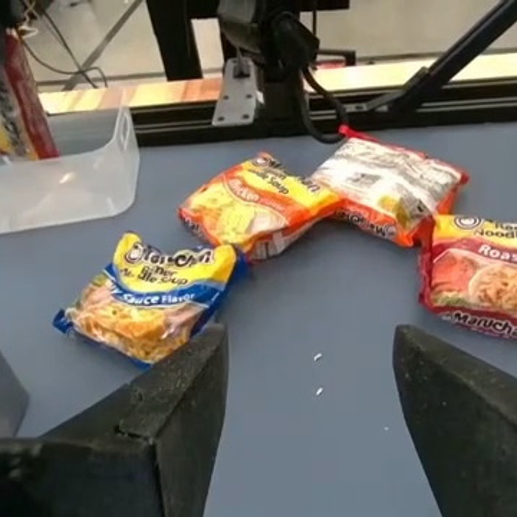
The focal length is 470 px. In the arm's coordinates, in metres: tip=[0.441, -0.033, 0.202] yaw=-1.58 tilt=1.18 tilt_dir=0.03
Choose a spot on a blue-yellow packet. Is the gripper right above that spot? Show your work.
Blue-yellow packet: at (151, 293)
Where the gripper would land: below the image
Gap right in the image ≈ -0.115 m
Gap up in the image ≈ 0.175 m
Image right, in the arm's axes = (cos(yaw), sin(yaw)) = (cos(-1.58), sin(-1.58)) = (-0.009, -1.000)
Image up, in the arm's axes = (-sin(yaw), cos(yaw)) = (1.000, -0.009)
Move = gap right × image right + gap up × image up = -0.115 × (-0.009, -1.000) + 0.175 × (1.000, -0.009) = (0.176, 0.113) m
Goal = tip + move = (0.441, -0.033) + (0.176, 0.113) = (0.617, 0.080) m
Length of the move = √(0.176² + 0.113²) = 0.209 m
Lined up (within 0.02 m)? 0.209 ≥ 0.02, so no
